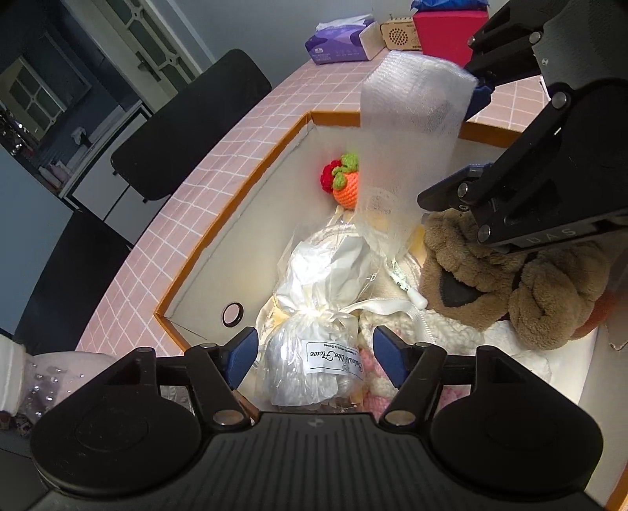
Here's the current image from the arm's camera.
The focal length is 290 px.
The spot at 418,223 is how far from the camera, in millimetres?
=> 195 millimetres.
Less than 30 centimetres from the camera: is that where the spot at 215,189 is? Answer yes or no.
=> No.
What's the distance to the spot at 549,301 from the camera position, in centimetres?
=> 11.1 centimetres.
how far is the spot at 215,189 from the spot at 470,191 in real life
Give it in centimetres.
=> 40.8 centimetres.
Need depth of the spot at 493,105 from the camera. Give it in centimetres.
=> 30.7 centimetres.
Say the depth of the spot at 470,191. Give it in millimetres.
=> 115 millimetres.
